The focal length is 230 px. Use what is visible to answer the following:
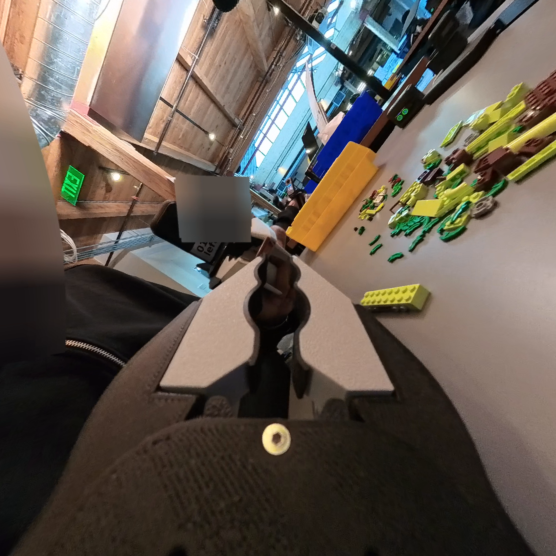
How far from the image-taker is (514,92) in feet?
0.690

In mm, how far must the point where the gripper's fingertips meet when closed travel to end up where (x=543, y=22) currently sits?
437

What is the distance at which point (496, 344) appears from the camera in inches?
4.18

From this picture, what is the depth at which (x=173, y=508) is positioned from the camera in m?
0.041

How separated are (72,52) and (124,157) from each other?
0.675m

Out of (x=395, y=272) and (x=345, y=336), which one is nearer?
(x=345, y=336)

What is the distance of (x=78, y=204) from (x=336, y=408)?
4335 mm

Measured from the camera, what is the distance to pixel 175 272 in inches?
177.21

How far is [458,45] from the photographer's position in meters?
0.569

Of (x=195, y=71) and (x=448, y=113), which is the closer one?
(x=448, y=113)

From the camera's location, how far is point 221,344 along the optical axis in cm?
7.6

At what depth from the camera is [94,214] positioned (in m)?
3.332

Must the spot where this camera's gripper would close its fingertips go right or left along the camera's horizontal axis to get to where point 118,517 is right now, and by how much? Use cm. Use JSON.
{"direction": "left", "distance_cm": 2.7}

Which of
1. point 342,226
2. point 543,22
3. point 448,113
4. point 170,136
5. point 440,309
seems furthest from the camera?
point 170,136

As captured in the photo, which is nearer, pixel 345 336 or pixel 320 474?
pixel 320 474

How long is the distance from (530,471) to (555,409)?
2.2cm

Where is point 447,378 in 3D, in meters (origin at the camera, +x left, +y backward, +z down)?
(-0.084, -0.116, 0.050)

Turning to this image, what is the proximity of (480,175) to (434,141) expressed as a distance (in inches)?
9.12

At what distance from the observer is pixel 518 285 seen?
0.114 meters

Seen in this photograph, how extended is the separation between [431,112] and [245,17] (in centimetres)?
506.8

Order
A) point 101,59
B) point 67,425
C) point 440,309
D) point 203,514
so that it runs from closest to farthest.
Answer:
point 203,514 → point 440,309 → point 67,425 → point 101,59

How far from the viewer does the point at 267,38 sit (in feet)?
14.816

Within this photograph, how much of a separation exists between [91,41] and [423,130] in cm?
288.6

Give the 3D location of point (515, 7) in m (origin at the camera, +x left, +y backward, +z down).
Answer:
(-0.422, -0.415, -0.482)

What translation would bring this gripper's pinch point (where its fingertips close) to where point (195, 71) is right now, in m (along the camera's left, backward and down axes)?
(1.246, -3.388, -3.122)

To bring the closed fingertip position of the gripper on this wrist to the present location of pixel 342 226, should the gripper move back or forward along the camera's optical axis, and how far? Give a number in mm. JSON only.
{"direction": "forward", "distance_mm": 417}

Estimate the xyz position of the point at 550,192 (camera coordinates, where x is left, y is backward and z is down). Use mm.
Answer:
(-151, -129, -48)
